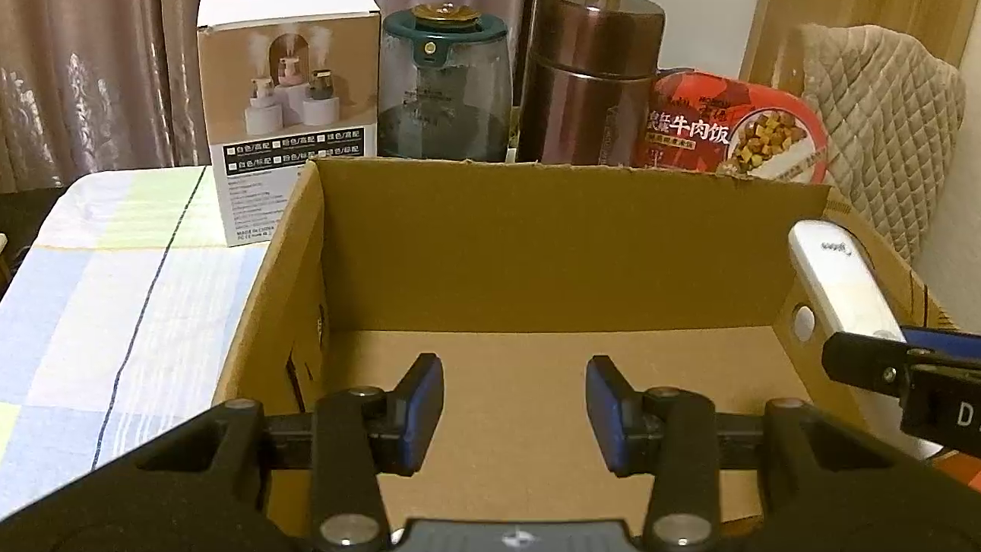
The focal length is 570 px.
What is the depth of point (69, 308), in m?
0.327
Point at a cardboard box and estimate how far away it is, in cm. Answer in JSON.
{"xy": [285, 46], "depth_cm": 35.2}
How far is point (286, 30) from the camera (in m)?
0.345
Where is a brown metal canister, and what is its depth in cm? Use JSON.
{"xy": [593, 49], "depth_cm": 42.8}
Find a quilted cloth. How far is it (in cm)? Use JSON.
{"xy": [893, 104], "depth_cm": 63.1}
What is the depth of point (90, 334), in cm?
31.4
